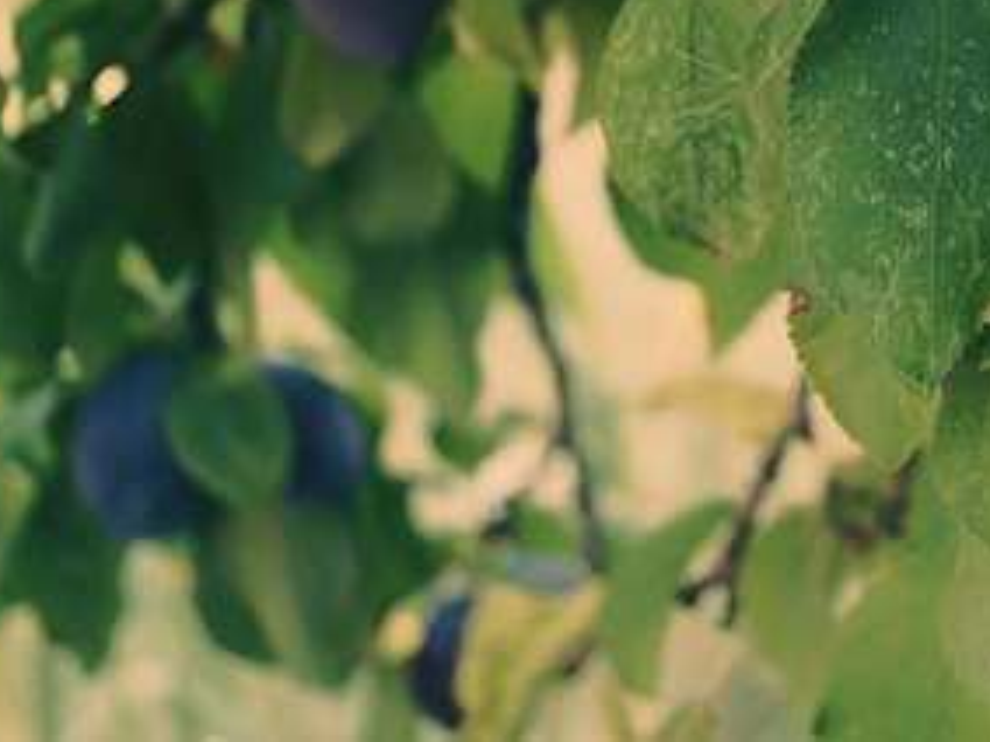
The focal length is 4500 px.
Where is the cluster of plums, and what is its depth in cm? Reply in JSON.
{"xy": [159, 477], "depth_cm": 92.8}
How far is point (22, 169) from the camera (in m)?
0.905
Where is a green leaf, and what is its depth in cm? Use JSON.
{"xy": [935, 138], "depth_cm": 56.6}
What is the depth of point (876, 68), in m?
0.570
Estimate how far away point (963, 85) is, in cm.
56.6
